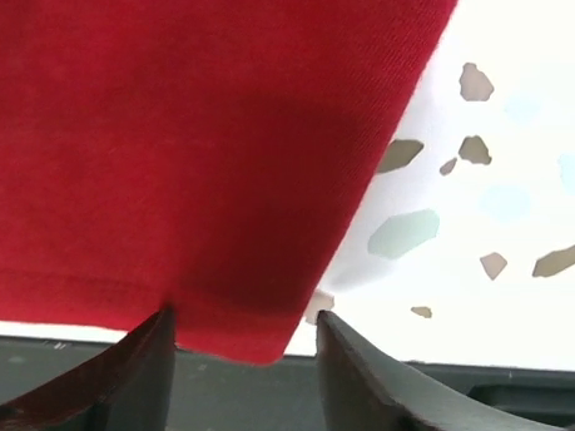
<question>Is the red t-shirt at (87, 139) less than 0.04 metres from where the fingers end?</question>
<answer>nope</answer>
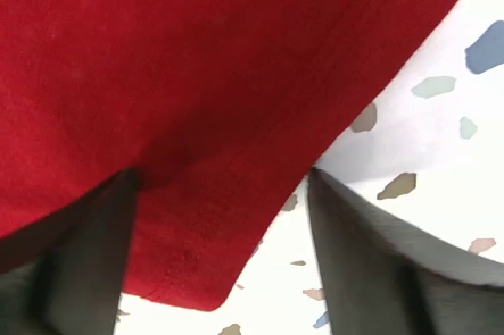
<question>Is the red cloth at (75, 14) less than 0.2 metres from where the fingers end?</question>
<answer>yep</answer>
